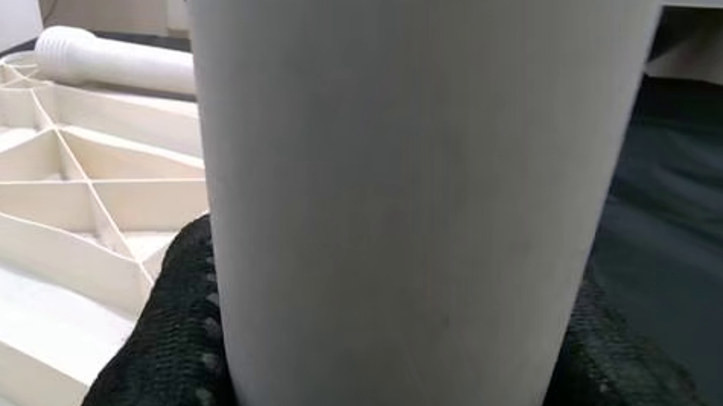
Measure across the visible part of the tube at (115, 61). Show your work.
Actual span ≈ 3.7 cm
Edge pixels: (112, 84), (118, 41)
Span in pixels = sqrt((118 - 112)^2 + (84 - 41)^2) = 43 px
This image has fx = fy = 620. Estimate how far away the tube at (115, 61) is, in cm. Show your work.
Distance from the camera = focal length * actual span / span in pixels = 620 * 3.7 / 43 = 53.3 cm
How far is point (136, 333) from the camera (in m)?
0.065
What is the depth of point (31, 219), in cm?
35.8
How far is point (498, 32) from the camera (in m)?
0.048
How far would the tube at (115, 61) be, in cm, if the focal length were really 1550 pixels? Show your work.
Distance from the camera = focal length * actual span / span in pixels = 1550 * 3.7 / 43 = 133.4 cm
